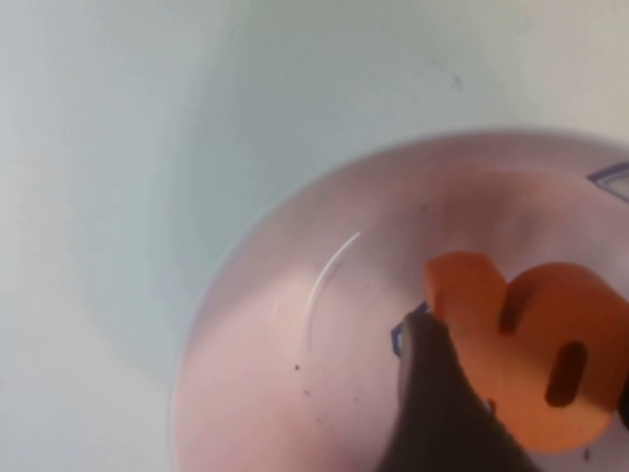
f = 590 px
The estimated depth of the pink bowl at (286, 296) from the camera is 0.160 m.
Between the point at (147, 250) and the pink bowl at (286, 296), the distance is 0.043 m.
Measured in 3D, the distance from the point at (334, 140) to the point at (474, 42) is 0.041 m.
Out of the point at (93, 187) and the point at (594, 100), closest to the camera is the point at (594, 100).
The point at (594, 100) and the point at (561, 445) are 0.079 m apart.
Measured in 3D, the distance from the point at (93, 187) to the point at (282, 265) is 0.059 m.
By my estimate, the point at (334, 140) is 0.154 m from the camera.
The z-distance from the camera to the point at (474, 42) is 0.144 m.
